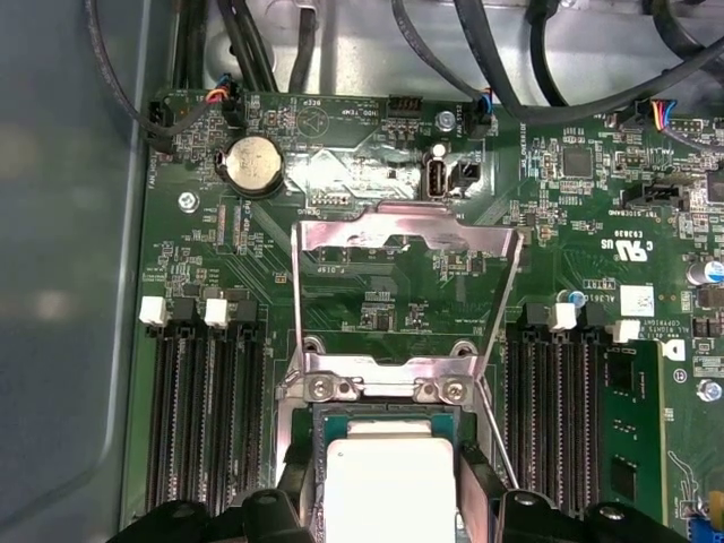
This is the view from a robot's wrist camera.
[request] how far between the round coin battery near [250, 165] and the cpu cover near [312, 306]
A: 103 mm B: 365 mm C: 55 mm D: 194 mm
[reply] C
[request] Is distance camera to the cpu cover near [312, 306] smaller than 90 mm?
A: No B: Yes
[reply] A
[request] Say how far the spot at pixel [638, 255] is from the spot at pixel [703, 451].
A: 107 mm B: 54 mm C: 76 mm D: 151 mm
[reply] C
[request] Looking at this photo, what's the depth of the spot at pixel [703, 451]?
A: 540 mm B: 362 mm C: 163 mm D: 243 mm
[reply] C
[request] the depth at the spot at pixel [565, 131]?
A: 174 mm B: 107 mm
[reply] A
[request] What's the depth of the spot at pixel [192, 464] in this frame?
A: 309 mm B: 153 mm
[reply] B
[request] How far away does the round coin battery near [250, 165] sit from the point where this was shot?
A: 332 mm B: 160 mm
[reply] B
